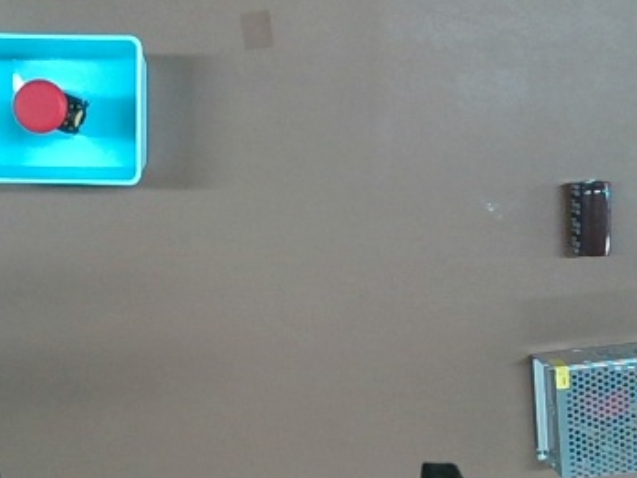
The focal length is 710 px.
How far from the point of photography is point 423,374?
63.0 centimetres

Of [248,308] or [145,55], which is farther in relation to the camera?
[248,308]

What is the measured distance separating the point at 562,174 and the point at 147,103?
354 millimetres

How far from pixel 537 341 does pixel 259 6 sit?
37.2 centimetres

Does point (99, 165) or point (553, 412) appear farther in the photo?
point (553, 412)

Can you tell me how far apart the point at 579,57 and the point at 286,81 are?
0.245 meters

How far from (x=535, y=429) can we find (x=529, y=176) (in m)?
0.223

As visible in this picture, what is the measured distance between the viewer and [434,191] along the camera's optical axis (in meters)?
0.607

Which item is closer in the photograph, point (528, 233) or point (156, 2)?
point (156, 2)

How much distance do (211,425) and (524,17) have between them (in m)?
0.435

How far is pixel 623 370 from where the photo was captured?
0.611 metres

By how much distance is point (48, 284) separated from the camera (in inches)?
23.12

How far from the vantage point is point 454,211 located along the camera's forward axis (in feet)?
2.007

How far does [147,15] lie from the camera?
0.564 m

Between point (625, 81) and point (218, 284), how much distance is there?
381 millimetres

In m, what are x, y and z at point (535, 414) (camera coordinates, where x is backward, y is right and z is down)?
(-0.645, 0.189, 0.154)

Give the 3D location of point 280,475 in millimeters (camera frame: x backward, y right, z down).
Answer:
(-631, -34, 208)

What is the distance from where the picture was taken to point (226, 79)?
1.895 ft

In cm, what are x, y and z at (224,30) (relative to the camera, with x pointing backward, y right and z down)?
(-57.2, -7.8, -17.1)

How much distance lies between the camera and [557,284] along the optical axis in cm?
63.0

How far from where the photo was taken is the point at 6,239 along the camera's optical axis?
57.8cm
